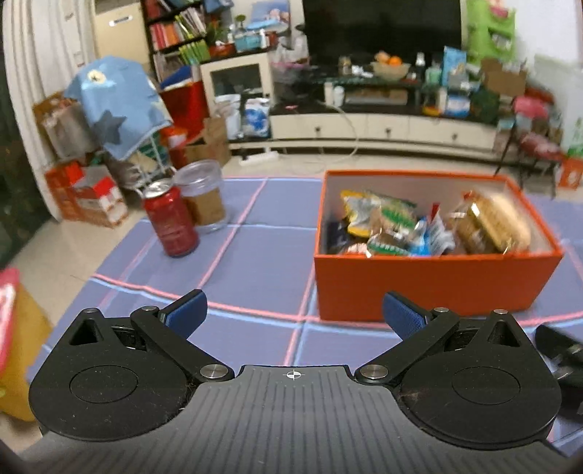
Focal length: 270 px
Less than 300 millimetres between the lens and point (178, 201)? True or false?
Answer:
False
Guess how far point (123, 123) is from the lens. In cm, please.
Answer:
101.8 centimetres
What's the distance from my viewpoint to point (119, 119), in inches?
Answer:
39.6 inches
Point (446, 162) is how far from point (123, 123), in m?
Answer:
1.752 metres
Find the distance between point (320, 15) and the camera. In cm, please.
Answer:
132.9 centimetres
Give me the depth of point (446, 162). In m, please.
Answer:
1.417 metres
